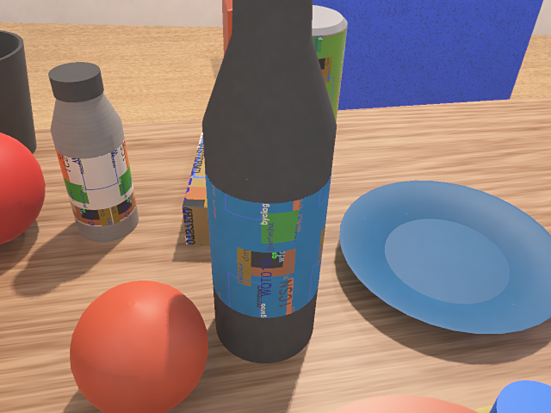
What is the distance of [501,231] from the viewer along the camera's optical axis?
1.223ft

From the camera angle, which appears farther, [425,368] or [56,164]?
[56,164]

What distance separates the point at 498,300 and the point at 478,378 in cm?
5.9

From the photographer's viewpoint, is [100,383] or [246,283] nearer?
[100,383]

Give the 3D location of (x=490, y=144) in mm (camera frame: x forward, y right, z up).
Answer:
(488, 206, 59)

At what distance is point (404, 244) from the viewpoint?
0.36 metres

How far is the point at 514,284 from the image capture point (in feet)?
1.10

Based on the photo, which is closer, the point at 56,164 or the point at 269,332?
the point at 269,332

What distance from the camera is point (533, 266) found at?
0.34 metres

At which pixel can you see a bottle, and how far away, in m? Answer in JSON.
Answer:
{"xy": [92, 153], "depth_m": 0.320}

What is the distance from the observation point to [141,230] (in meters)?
0.38

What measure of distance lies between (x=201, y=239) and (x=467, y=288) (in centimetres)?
18.3

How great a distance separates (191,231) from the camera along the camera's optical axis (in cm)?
35.6

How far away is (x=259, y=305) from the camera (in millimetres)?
258

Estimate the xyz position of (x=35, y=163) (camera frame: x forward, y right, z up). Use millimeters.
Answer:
(351, -165, 30)

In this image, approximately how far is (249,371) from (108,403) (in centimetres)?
8.3

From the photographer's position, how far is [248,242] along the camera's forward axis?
23.3 centimetres

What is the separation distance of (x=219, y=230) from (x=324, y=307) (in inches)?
4.47
